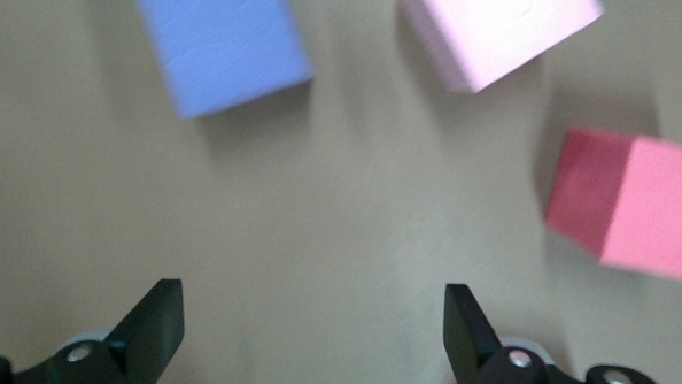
1. When adding a border on one side to centre the red block at <632, 202>, which side is left without a border, left or right?
Left.
2. Is the red block at <632, 202> farther from the left or right edge of the photo?
Left.
3. Scanning this photo from top to bottom, which do you reach first, the red block at <632, 202> or the purple block at <223, 30>?
The purple block.
4. Relative to the purple block at <223, 30>, is the camera's pointing error a rightward one?
Yes.
